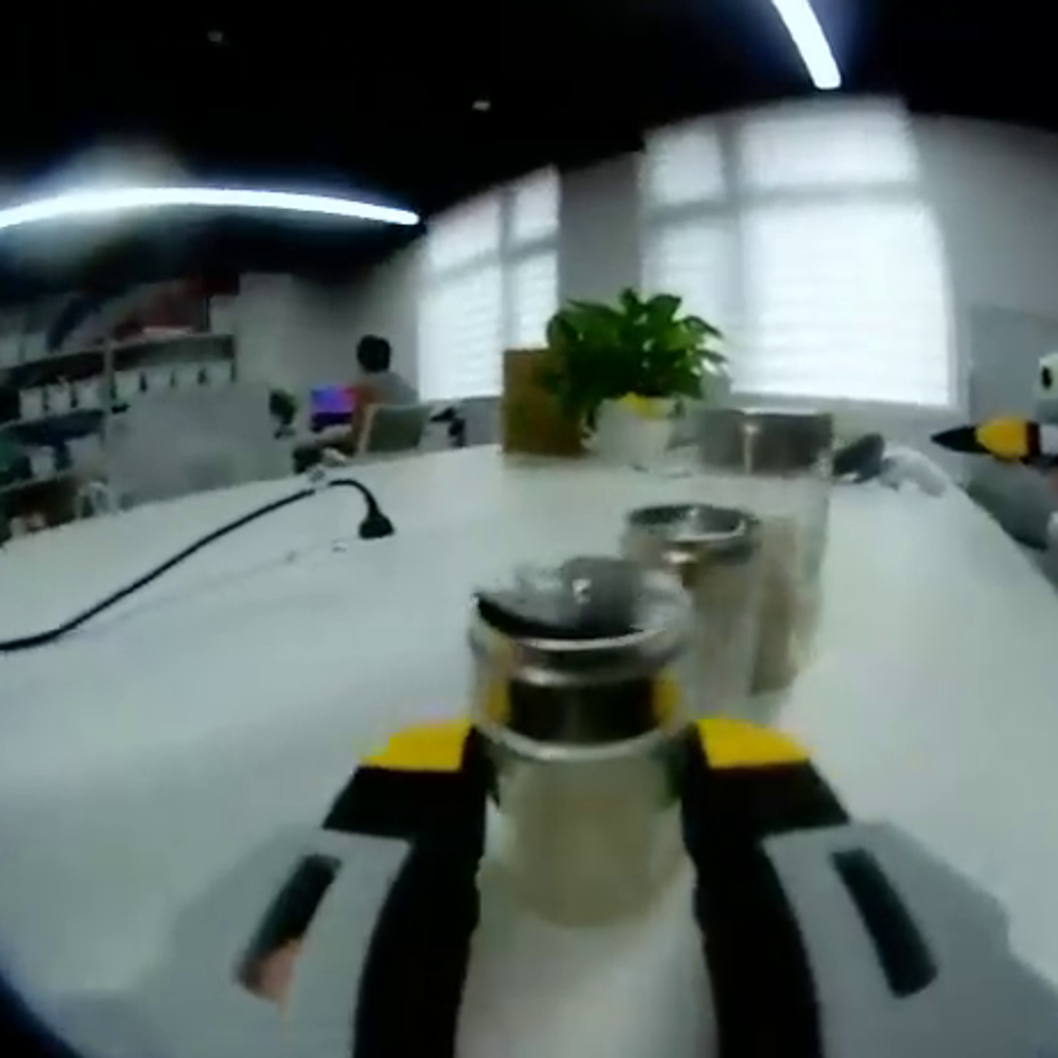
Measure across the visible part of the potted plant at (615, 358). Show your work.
Real span ~ 32.8 cm
Edge pixels: (554, 314), (678, 404)
Span in pixels = sqrt((678 - 554)**2 + (404 - 314)**2) = 153 px
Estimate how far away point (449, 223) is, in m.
3.52
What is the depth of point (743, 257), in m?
2.22
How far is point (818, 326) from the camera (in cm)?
207.9
